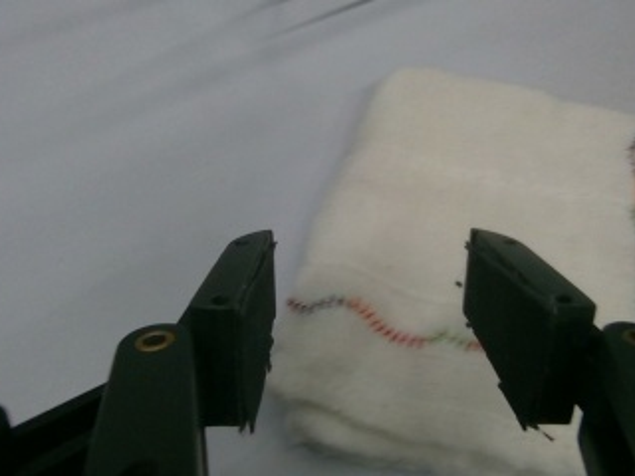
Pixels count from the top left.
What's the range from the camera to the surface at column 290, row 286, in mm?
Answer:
147 mm
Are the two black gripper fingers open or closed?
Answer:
The gripper fingers are open, with a gap between them.
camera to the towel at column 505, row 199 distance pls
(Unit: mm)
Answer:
168 mm
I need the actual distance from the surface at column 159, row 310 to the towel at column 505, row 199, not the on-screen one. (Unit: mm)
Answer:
134 mm
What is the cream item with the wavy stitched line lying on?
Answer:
It is lying on a plain, pale white or grey surface.
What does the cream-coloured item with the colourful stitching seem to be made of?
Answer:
Soft woven fabric
